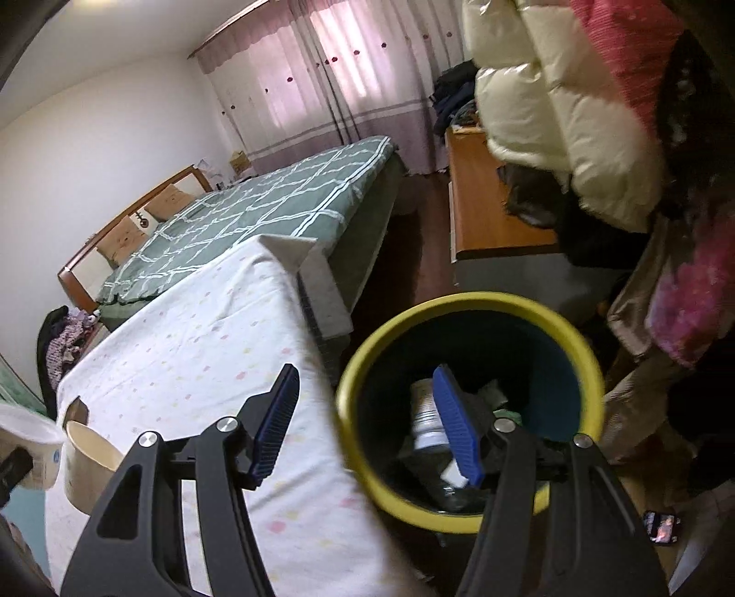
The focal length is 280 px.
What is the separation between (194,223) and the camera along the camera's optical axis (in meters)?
1.890

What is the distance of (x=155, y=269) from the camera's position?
4.485 feet

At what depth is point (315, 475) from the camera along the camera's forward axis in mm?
153

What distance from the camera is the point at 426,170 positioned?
2563 mm

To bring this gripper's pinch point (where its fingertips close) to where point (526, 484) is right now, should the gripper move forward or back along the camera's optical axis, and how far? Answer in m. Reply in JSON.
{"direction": "back", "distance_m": 0.080}

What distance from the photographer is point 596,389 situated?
162mm

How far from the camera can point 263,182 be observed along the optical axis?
2.006 metres

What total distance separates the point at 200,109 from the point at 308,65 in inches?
58.07

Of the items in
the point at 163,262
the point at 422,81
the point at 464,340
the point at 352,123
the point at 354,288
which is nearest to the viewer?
the point at 464,340

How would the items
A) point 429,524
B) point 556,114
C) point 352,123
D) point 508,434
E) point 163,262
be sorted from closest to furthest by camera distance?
point 508,434 → point 429,524 → point 556,114 → point 163,262 → point 352,123

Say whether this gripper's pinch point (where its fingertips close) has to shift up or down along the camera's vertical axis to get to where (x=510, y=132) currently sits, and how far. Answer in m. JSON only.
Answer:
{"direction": "up", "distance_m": 0.226}

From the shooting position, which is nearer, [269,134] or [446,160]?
[446,160]

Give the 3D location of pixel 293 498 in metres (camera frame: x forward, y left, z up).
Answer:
(0.143, 0.045, -0.126)

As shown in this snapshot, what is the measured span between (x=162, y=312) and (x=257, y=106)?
10.612 feet

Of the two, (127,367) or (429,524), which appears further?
(127,367)

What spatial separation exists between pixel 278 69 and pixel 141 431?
11.024 feet

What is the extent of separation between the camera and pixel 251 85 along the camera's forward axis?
232.9cm

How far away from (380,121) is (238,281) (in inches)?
105.44

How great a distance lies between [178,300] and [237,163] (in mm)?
3436

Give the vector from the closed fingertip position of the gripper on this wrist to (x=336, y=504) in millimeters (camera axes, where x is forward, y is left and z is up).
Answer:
(6, 18, -85)

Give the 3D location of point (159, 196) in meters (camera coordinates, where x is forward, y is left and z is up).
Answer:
(2.064, 1.992, 1.003)

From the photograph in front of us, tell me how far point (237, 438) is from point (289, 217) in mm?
1088

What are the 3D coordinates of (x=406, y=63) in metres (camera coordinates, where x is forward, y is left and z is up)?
(1.933, -0.396, 2.229)

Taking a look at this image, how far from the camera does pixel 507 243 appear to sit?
53.6cm

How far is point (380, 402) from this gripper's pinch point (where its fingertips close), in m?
0.173

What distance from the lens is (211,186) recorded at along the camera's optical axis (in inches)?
108.42
